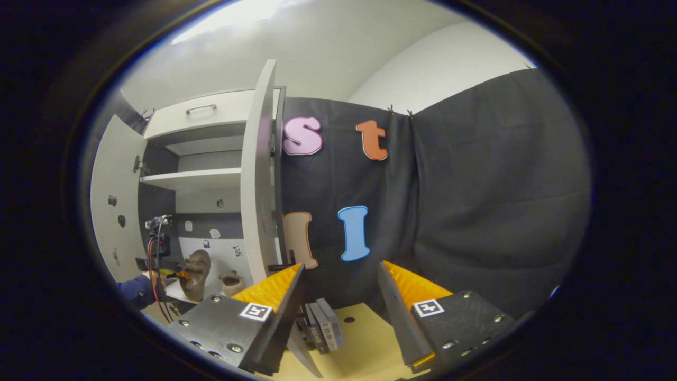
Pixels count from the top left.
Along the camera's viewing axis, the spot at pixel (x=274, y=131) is 41.7 cm out.
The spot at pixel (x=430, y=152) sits 85.1 cm from the camera.
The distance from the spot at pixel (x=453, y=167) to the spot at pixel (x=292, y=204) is 82.7 cm.
